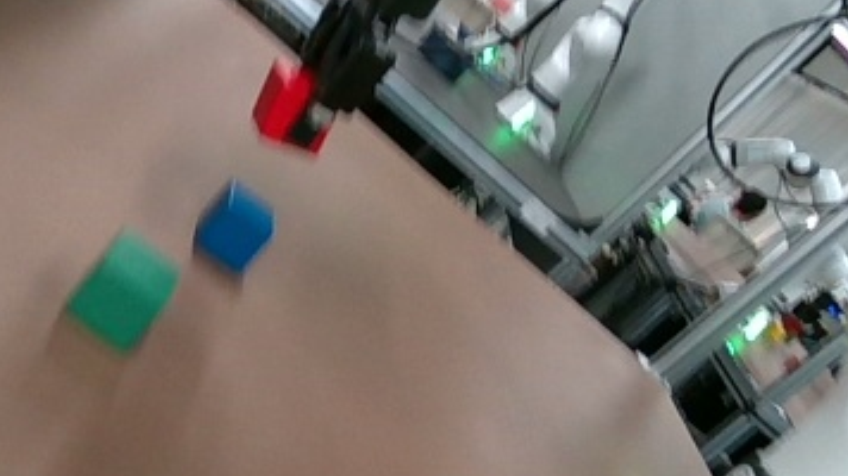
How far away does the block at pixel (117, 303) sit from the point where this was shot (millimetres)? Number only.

580

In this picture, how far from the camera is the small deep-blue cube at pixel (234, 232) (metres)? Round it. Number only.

0.78

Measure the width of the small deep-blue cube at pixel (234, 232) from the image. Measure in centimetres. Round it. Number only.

6

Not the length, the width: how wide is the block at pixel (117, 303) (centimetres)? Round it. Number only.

6

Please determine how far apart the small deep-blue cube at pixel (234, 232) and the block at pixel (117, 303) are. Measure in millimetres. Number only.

208

